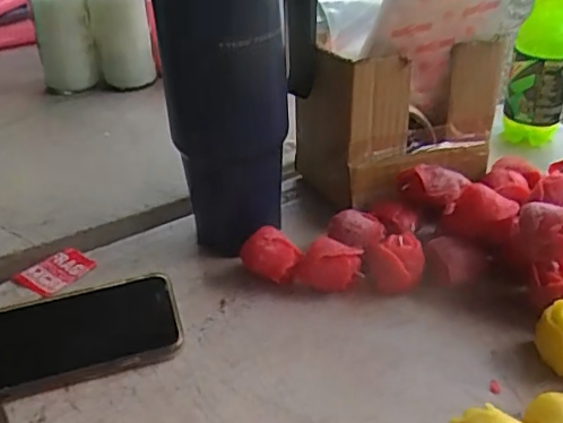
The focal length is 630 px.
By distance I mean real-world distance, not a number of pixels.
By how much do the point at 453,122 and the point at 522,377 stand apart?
22.9 cm

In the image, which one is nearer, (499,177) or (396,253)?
(396,253)

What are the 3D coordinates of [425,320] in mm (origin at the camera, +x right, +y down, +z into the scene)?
(98, 74, 432)

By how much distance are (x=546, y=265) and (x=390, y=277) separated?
10.4cm

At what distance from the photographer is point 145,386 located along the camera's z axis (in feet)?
1.290

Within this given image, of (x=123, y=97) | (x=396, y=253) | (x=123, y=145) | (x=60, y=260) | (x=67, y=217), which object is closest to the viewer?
(x=396, y=253)

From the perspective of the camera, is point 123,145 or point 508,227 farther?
point 123,145

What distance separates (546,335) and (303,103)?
267 millimetres

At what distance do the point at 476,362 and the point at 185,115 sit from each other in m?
0.266

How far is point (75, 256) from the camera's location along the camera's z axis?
1.625 ft

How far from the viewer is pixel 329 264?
448 millimetres

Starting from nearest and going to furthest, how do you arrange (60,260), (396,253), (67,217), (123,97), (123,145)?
(396,253) → (60,260) → (67,217) → (123,145) → (123,97)

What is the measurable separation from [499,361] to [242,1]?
0.945 feet

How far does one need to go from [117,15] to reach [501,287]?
49.4 centimetres

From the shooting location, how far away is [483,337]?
0.425 metres

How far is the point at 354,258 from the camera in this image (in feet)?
1.488

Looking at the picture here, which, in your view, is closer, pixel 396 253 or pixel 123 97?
pixel 396 253

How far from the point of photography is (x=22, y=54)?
0.842 meters

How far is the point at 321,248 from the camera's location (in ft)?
1.482

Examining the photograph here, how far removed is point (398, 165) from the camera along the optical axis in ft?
1.724

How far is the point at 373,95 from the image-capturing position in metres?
0.492

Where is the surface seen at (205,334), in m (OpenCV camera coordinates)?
(-0.051, 0.082, 0.428)

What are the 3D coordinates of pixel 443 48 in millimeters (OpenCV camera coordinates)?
(133, -134, 515)
